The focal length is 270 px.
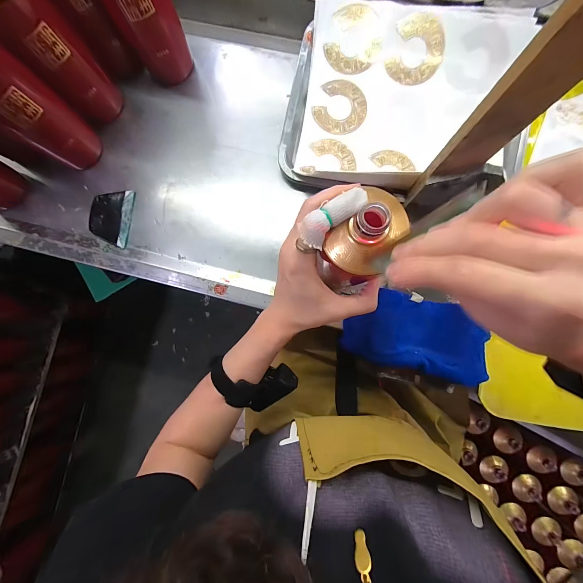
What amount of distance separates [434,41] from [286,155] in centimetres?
27.3

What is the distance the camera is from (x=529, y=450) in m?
0.765

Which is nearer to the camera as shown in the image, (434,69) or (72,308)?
(434,69)

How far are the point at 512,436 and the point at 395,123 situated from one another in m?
0.899

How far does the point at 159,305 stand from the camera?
3.587ft

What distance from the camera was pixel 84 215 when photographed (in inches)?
16.92

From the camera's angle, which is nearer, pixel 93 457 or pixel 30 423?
pixel 30 423

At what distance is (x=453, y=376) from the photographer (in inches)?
13.35

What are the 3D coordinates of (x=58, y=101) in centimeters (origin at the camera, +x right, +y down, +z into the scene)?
(-32.1, -26.2, 36.6)

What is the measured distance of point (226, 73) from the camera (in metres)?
0.438

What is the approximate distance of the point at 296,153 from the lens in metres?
0.408

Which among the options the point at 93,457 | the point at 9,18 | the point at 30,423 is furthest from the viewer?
the point at 93,457

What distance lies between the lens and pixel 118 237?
41.7cm

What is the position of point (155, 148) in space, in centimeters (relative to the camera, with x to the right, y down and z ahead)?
(-22.4, -23.5, 43.6)

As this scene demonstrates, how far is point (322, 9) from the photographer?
393mm

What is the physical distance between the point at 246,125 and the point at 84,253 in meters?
0.326

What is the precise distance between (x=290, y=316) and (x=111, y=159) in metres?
0.424

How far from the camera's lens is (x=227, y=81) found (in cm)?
43.5

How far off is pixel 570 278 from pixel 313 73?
452mm

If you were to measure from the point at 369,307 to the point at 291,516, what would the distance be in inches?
6.84

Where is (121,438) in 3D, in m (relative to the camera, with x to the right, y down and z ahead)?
(-0.679, 0.586, 1.061)

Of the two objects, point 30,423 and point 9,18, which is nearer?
point 9,18

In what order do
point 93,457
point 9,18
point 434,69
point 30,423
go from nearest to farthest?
point 9,18, point 434,69, point 30,423, point 93,457
